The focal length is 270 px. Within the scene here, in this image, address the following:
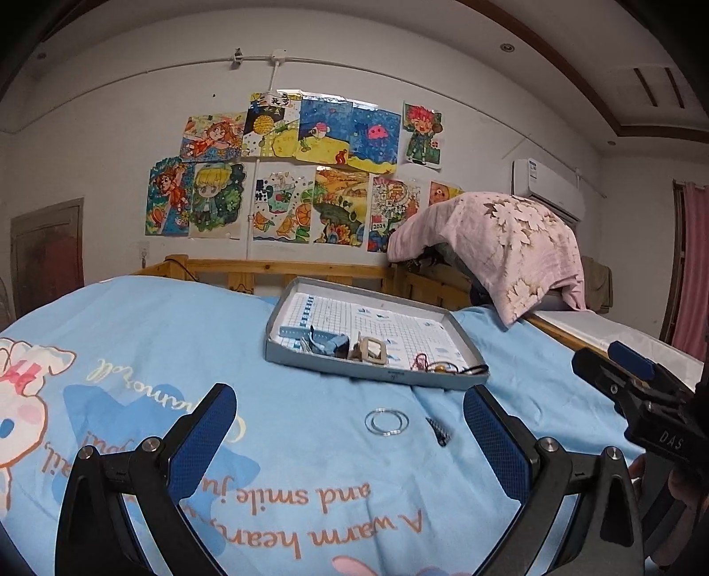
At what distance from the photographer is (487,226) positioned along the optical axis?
0.664 meters

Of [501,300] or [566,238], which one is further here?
[566,238]

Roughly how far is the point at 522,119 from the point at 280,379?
2133mm

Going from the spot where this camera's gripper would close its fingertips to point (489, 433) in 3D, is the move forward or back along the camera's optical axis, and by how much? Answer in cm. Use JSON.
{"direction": "back", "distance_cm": 4.9}

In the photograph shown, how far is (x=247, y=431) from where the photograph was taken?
24.9 cm

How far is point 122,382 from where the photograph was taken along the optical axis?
199 millimetres

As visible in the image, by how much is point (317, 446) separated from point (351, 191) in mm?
1169

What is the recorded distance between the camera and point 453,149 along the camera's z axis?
124.4 centimetres

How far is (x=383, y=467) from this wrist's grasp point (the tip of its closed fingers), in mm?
163

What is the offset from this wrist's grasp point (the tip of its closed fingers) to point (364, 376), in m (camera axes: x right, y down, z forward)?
(0.020, 0.060, 0.242)

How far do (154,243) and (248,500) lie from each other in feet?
4.203

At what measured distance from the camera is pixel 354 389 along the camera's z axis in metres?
0.357

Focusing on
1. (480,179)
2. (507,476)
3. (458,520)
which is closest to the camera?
(507,476)

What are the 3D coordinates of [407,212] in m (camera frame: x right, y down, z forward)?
(0.283, -0.483, 1.292)

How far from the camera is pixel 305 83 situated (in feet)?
3.195

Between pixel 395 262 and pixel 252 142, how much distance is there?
88.8 centimetres

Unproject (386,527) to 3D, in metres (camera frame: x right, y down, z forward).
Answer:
(0.028, 0.171, 0.163)

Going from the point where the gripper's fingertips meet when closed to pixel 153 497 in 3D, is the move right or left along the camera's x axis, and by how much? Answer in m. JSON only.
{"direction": "left", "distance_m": 0.048}

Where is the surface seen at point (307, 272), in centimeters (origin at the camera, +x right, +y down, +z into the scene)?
(-19.4, -16.2, 121.0)

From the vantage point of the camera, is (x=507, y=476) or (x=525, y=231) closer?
(x=507, y=476)

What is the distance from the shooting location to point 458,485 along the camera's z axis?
0.207 m

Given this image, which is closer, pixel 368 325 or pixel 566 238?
pixel 368 325

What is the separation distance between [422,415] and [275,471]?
0.632ft

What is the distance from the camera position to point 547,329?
1.725 ft

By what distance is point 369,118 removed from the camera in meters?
1.101

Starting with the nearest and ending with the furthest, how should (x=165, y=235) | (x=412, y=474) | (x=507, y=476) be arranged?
1. (x=507, y=476)
2. (x=412, y=474)
3. (x=165, y=235)

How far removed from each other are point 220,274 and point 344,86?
1101 mm
